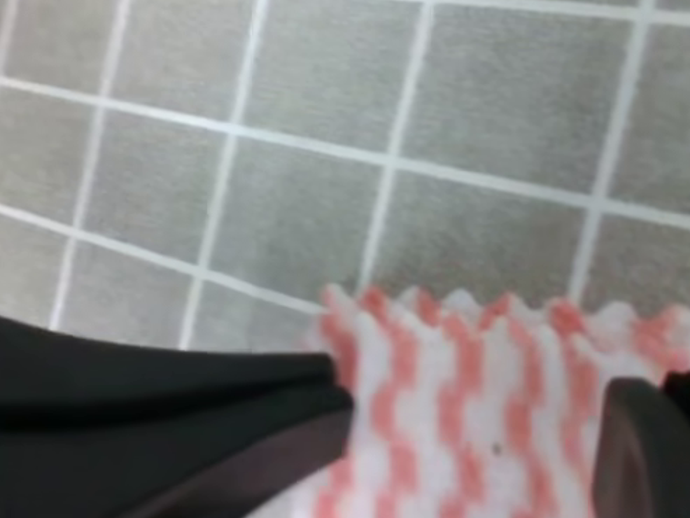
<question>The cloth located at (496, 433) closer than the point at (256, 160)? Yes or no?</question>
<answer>Yes.</answer>
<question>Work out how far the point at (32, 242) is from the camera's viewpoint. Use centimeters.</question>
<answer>It's about 25.5 cm away.</answer>
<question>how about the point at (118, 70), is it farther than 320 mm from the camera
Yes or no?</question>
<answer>No.</answer>
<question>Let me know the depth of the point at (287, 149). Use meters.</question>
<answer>I'd estimate 0.213 m.</answer>
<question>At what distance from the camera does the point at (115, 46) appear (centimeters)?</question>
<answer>Looks like 24.4 cm.</answer>
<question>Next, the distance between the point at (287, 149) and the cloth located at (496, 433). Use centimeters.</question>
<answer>Estimated: 8.6 cm.</answer>
